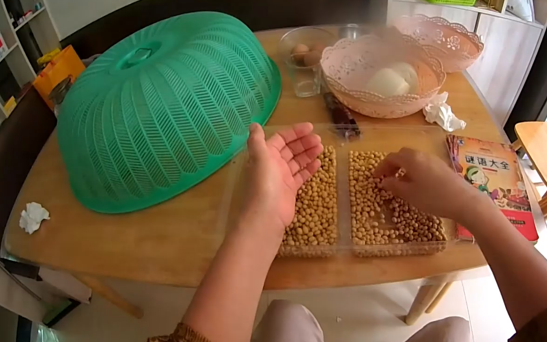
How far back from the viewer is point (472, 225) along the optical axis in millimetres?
237

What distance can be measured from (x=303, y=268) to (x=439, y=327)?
0.42 meters

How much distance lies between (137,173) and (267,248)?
0.930 ft

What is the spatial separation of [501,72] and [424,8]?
0.54 metres

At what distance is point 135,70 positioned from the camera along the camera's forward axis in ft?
1.57

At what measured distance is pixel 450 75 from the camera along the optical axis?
589 mm

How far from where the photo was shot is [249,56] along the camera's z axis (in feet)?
1.74

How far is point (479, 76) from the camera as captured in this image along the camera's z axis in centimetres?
102.1

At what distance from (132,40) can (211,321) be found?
68.4 cm

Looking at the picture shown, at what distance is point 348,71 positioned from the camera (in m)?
0.60

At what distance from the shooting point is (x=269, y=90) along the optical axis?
58.8 cm

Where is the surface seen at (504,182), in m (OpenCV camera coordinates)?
(0.379, 0.011, 0.363)

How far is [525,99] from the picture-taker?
40.25 inches

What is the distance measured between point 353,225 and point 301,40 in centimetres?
50.3

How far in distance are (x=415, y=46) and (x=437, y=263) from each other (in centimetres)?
46.9

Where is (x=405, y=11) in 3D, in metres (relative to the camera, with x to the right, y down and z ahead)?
(0.471, -0.631, 0.897)

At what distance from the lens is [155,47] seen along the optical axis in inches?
21.99

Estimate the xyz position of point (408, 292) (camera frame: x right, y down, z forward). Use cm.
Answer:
(48.3, 44.6, 89.3)
